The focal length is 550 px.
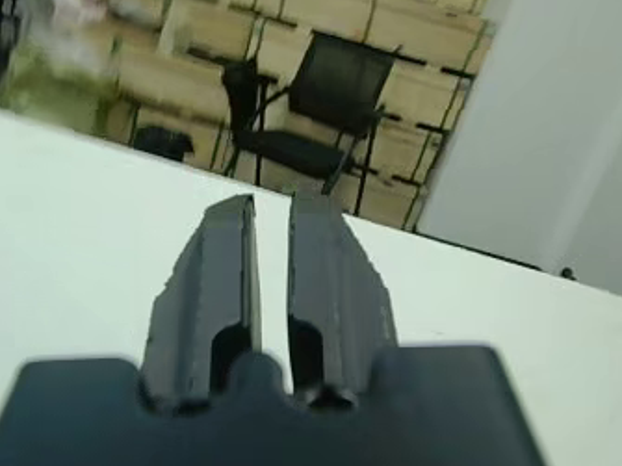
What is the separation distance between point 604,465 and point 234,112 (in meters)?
2.124

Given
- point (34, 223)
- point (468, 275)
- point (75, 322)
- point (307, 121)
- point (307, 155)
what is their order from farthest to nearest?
point (307, 121), point (307, 155), point (468, 275), point (34, 223), point (75, 322)

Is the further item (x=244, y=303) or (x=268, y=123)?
(x=268, y=123)

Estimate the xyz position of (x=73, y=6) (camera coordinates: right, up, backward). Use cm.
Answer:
(-107.3, 102.5, -241.3)

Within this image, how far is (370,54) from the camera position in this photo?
2.377 meters

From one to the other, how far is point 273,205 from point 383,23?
214.2 centimetres

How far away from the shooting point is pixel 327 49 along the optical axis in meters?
2.401

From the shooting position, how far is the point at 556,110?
2.459 meters

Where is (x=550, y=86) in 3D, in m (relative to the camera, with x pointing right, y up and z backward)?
(1.020, 0.628, -2.427)

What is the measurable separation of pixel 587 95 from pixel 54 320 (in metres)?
2.570

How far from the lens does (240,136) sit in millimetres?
2211

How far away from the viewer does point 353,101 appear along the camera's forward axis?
239.6 centimetres

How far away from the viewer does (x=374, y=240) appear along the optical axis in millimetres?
618

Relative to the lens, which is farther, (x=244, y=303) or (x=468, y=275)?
(x=468, y=275)

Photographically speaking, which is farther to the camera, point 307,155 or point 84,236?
point 307,155

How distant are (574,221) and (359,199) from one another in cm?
99.0

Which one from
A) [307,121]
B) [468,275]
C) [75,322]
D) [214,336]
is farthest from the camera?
[307,121]

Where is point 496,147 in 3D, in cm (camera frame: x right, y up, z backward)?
(83.1, 38.5, -253.9)

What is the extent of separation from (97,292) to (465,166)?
2397mm

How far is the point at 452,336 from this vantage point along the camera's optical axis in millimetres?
461

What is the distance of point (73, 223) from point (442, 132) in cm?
240.9

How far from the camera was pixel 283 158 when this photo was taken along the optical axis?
7.046ft

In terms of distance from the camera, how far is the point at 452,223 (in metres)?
2.680
